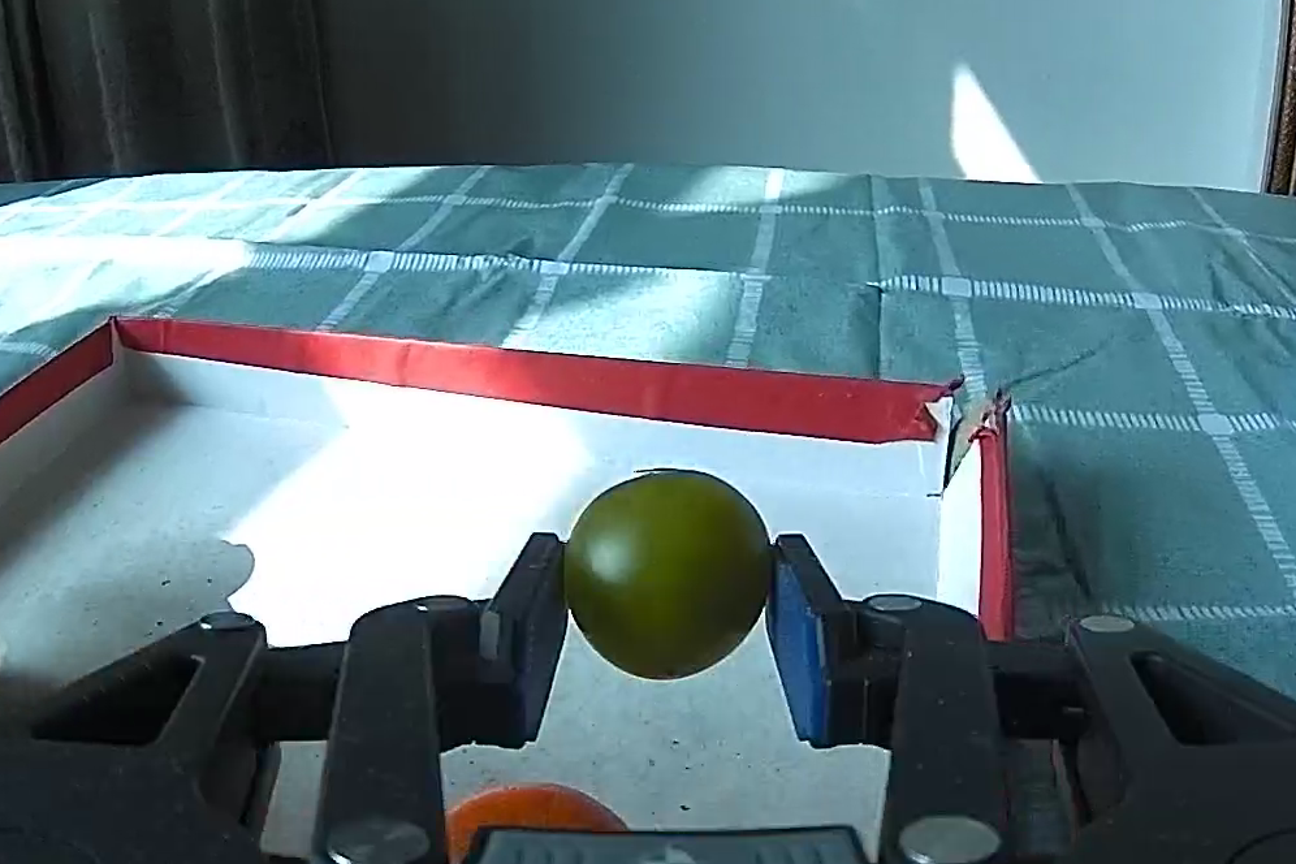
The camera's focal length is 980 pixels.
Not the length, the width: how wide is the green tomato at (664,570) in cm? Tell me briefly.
Around 2.9cm across.
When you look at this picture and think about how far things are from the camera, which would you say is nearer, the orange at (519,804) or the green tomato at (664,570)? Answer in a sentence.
It's the green tomato.
